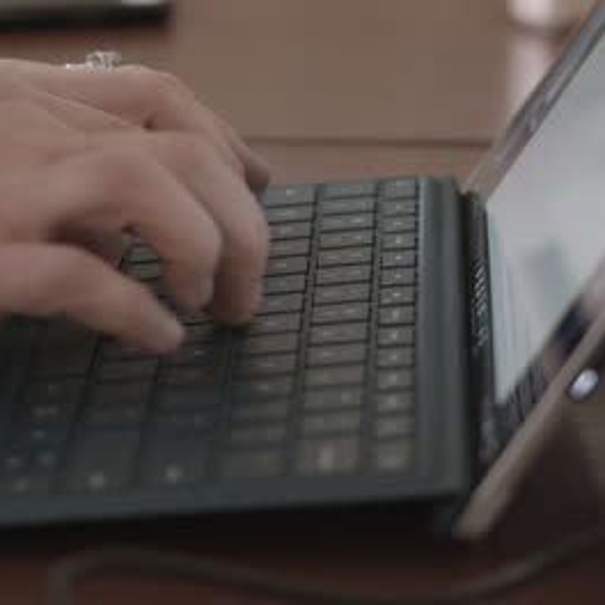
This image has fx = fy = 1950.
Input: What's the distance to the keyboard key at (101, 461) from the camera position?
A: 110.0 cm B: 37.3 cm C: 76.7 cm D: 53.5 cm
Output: D
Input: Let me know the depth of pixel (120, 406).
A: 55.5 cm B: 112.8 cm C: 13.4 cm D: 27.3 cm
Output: A
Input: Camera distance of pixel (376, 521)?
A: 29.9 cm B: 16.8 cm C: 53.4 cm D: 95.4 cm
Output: C
